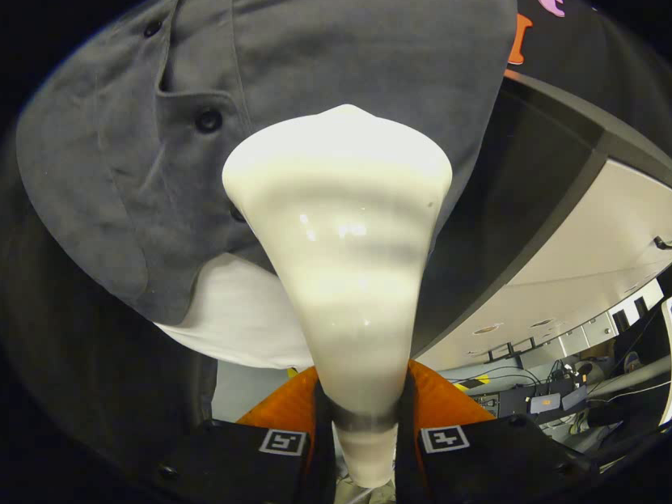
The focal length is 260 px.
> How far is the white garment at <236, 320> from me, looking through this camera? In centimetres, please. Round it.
Roughly 28 centimetres from the viewpoint.
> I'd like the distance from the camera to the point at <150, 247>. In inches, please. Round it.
It's roughly 7 inches from the lens.
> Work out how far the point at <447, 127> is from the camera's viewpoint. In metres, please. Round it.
It's about 0.14 metres away.
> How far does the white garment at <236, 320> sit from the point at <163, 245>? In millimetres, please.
It comes to 140 millimetres.
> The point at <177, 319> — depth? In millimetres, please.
About 259 millimetres.
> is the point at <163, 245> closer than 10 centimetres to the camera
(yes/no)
no
